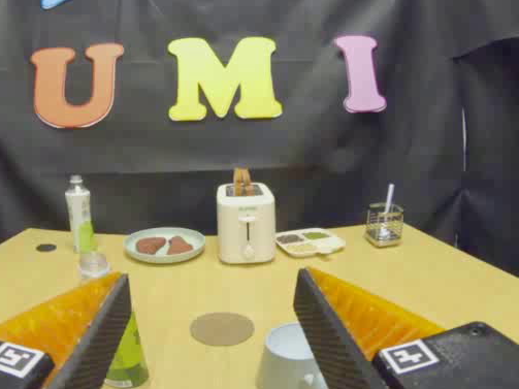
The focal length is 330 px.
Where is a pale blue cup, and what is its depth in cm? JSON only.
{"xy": [289, 365], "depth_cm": 24.0}
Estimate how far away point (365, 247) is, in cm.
70.5
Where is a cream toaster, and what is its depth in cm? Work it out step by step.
Location: (246, 223)
Opposite edges: (218, 223), (274, 223)
Size in the image = 274 - 218 = 56 px
Actual size ≈ 11.9 cm
Distance = focal length × actual size / size in the image = 330 × 11.9 / 56 = 70.1 cm
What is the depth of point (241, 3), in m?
1.013
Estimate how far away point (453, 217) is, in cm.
98.5
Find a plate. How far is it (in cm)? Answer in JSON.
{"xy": [164, 245], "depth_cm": 78.2}
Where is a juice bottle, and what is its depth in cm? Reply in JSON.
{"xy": [126, 355], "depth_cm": 25.3}
